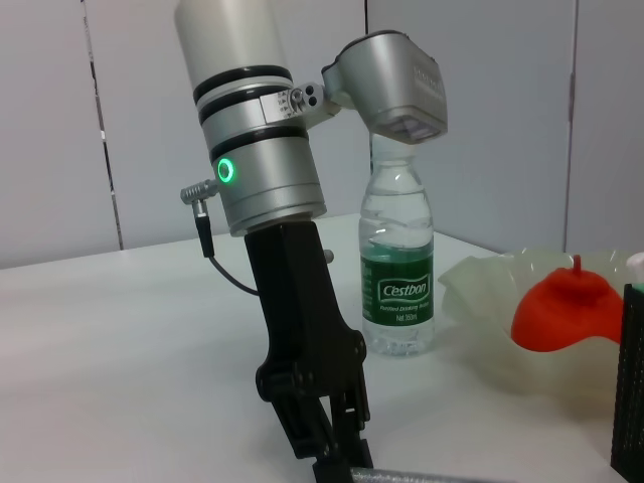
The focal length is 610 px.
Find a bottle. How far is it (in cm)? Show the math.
Location: (396, 230)
Endpoints: (360, 245), (432, 245)
Size in the image = 432 - 360 = 72 px
Actual size ≈ 5.5 cm
Depth = focal length × actual size / size in the image = 610 × 5.5 / 72 = 46.6 cm
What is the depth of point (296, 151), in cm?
31.4
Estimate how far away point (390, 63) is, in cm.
28.0
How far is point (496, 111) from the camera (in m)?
0.71
